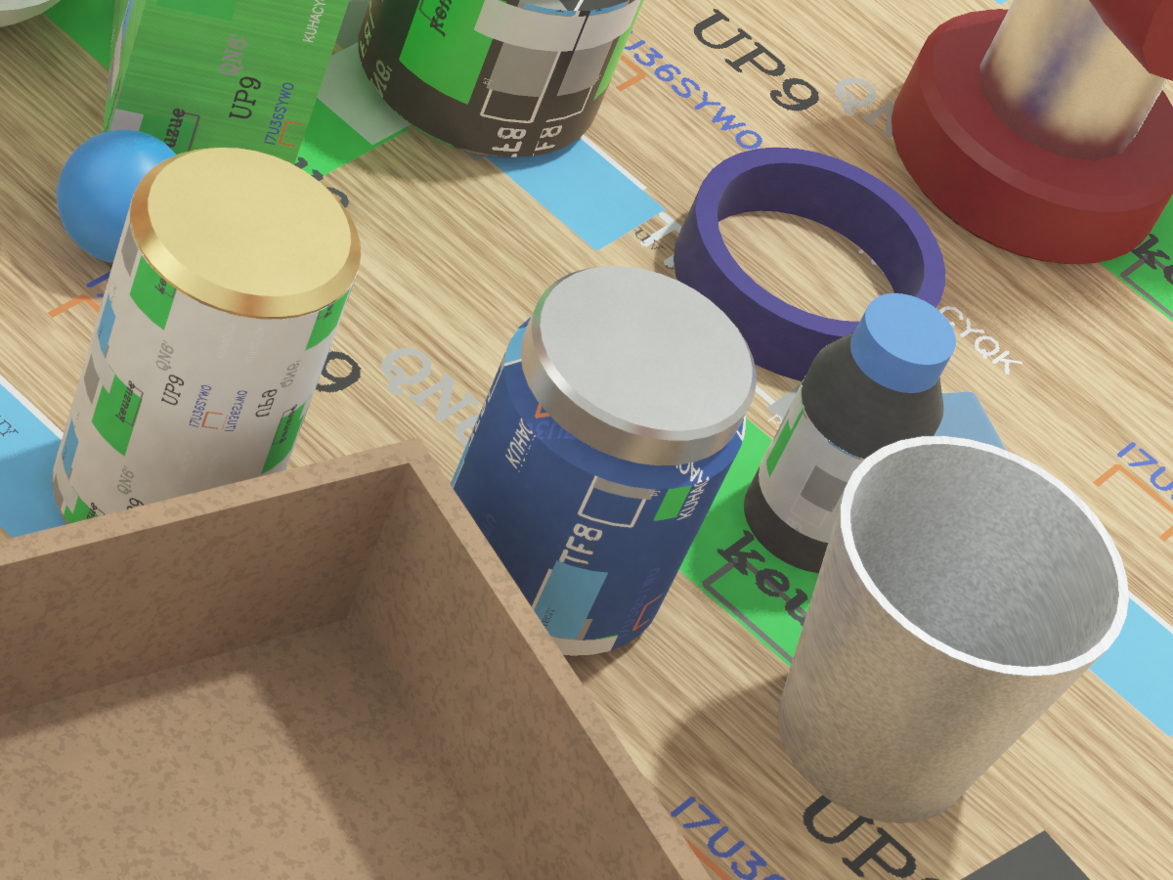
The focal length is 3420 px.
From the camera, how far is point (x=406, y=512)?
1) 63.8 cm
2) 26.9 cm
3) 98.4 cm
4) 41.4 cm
3) 98.4 cm
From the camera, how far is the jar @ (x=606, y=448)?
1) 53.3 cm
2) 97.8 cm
2) 97.8 cm
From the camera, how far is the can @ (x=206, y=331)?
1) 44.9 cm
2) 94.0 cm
2) 94.0 cm
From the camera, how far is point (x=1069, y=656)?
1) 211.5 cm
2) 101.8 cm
2) 101.8 cm
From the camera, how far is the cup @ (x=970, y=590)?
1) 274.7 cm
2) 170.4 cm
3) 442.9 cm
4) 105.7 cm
4) 105.7 cm
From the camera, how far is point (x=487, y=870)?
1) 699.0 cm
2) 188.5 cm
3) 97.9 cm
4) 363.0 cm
3) 97.9 cm
